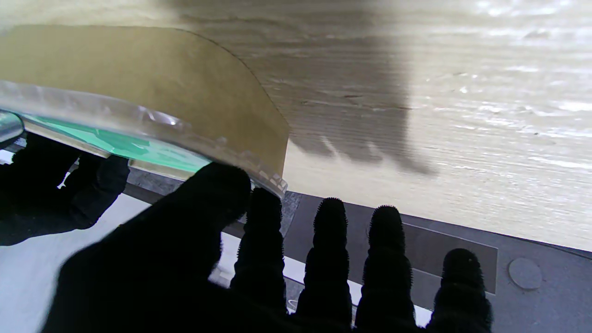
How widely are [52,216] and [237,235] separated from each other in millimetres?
261

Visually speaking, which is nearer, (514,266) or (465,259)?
(465,259)

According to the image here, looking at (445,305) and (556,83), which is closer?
(556,83)

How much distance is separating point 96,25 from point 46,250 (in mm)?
660

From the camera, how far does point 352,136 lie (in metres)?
0.139

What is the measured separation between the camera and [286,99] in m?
0.120

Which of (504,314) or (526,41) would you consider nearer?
(526,41)

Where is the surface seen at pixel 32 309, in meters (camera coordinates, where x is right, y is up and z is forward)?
(-0.522, -0.272, 0.481)

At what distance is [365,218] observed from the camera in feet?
1.222

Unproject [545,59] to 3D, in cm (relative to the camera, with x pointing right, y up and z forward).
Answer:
(6.5, 2.9, 6.6)

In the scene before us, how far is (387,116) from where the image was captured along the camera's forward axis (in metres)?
0.111

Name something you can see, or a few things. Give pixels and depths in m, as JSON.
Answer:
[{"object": "brown wall", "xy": [139, 69], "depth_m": 0.088}]

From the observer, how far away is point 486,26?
0.061 metres

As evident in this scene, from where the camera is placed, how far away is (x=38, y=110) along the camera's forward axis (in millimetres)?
84

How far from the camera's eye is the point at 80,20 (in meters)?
0.101

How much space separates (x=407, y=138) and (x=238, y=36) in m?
0.089

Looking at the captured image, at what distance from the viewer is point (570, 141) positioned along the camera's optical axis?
0.312 ft

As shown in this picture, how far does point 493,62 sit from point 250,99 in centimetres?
8.3
